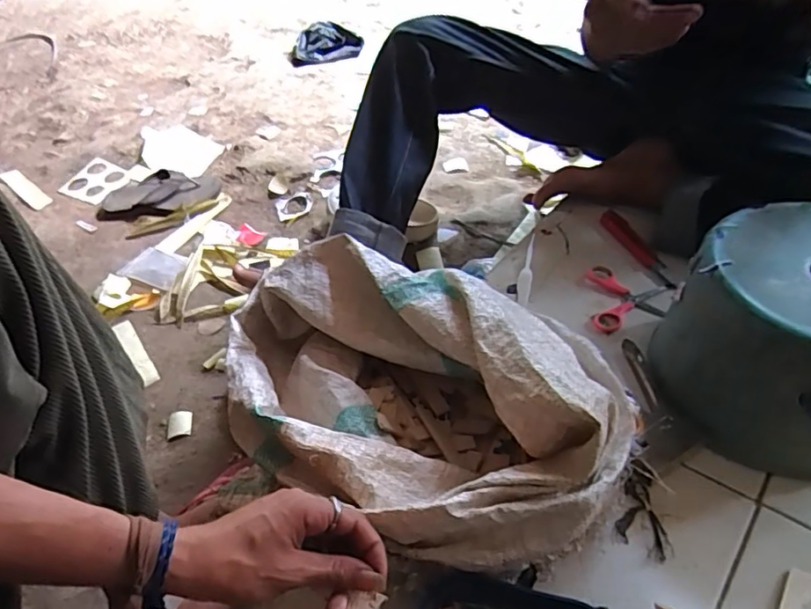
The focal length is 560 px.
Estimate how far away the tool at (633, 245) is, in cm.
81.0
